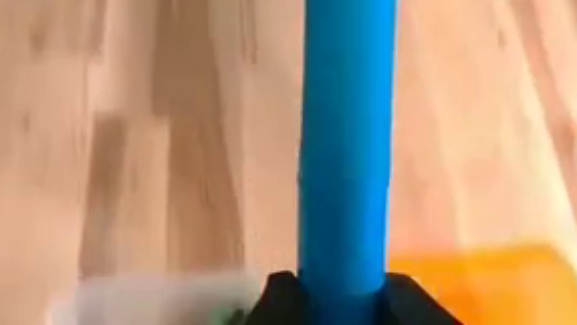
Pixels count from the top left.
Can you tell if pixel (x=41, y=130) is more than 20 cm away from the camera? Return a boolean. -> True
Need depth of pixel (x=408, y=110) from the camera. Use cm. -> ~44.7 cm
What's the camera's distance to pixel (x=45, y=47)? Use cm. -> ~39.9 cm
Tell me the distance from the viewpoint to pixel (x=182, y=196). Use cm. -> ~36.8 cm
